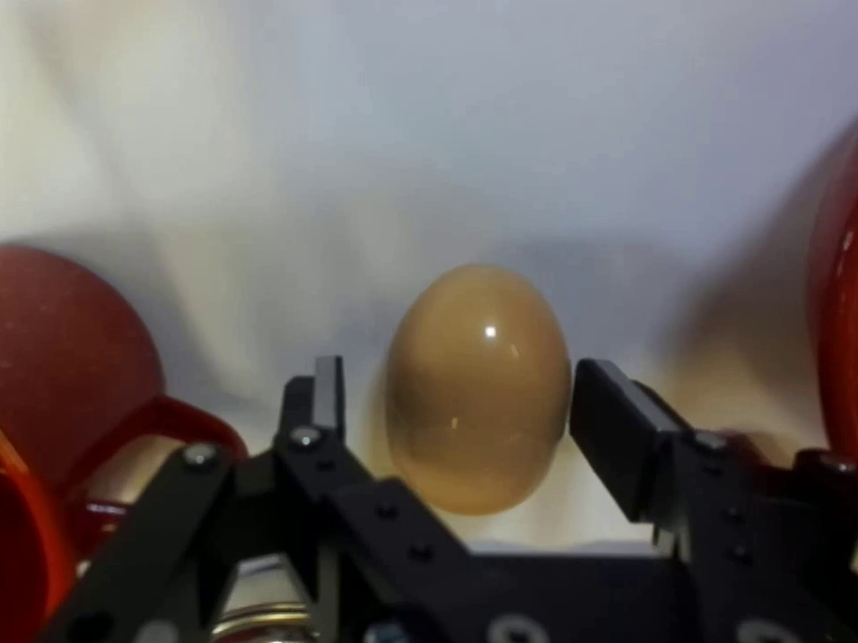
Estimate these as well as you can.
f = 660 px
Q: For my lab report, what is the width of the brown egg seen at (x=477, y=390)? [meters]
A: I'd say 0.046m.
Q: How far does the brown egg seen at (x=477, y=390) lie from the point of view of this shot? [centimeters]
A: That's 15.5cm.
